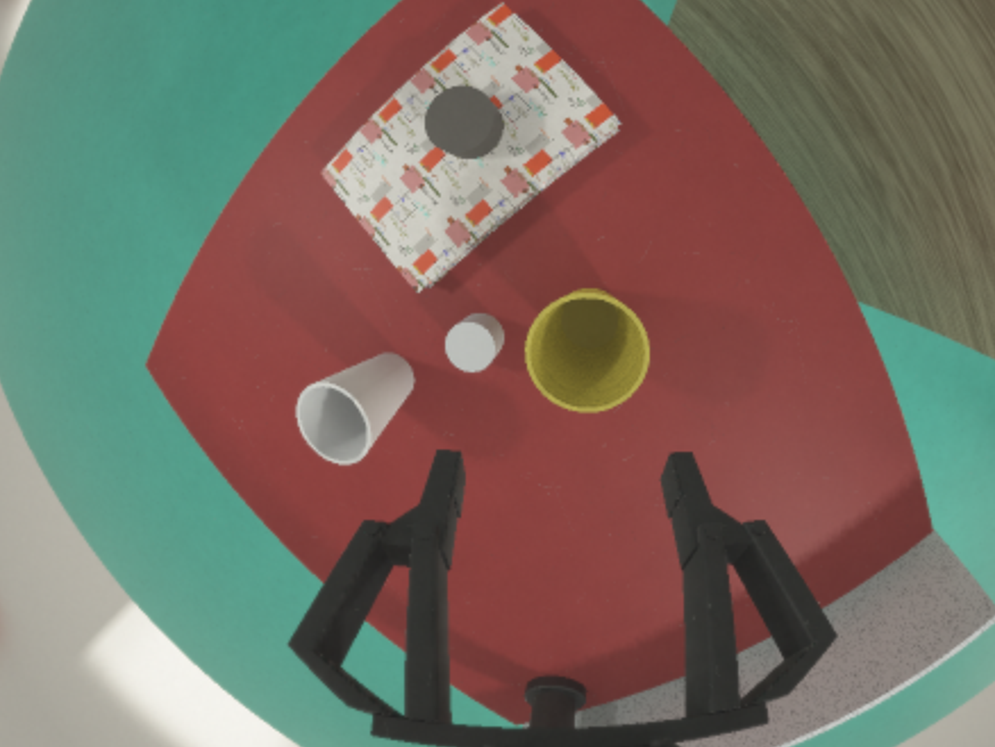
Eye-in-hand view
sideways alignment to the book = 6 centimetres to the left
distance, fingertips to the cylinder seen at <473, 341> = 21 centimetres
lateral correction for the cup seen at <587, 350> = right
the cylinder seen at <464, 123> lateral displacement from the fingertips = 6 centimetres to the left
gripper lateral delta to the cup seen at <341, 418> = 17 centimetres to the left
